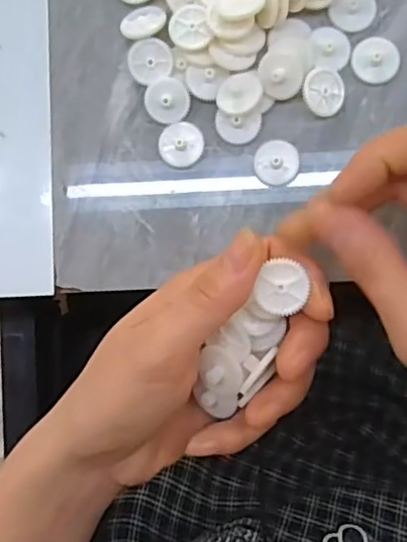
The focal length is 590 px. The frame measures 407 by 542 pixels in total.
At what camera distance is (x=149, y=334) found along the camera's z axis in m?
0.220

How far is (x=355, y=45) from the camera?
0.266m

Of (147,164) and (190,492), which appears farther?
(190,492)

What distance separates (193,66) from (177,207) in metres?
0.067

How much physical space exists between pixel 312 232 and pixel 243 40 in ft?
0.342

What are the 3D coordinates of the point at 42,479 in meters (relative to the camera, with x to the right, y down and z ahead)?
(-0.063, 0.082, 0.243)

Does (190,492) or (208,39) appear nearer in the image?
(208,39)

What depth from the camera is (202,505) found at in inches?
12.54

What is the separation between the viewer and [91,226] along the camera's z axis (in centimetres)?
28.9

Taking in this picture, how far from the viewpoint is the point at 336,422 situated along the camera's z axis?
344 millimetres

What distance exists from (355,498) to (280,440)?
5.5cm

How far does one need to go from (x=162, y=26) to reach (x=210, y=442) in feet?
0.610

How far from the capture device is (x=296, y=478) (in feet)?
1.112

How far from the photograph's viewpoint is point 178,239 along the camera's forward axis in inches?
11.08

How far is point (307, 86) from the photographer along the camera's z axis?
25.9cm

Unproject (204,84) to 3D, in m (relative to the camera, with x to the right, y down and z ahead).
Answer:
(0.000, -0.088, 0.273)

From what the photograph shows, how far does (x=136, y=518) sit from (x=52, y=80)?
21.8cm

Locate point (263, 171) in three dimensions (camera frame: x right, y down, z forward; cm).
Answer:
(2.8, -4.7, 27.2)

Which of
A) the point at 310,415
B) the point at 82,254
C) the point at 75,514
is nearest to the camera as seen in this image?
the point at 75,514

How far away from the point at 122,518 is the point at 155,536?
0.70 inches

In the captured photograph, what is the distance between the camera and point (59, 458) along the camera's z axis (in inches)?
9.32

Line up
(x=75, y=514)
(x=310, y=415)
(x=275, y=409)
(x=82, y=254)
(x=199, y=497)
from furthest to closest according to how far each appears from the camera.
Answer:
(x=310, y=415)
(x=199, y=497)
(x=82, y=254)
(x=75, y=514)
(x=275, y=409)

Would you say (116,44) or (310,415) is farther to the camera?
(310,415)
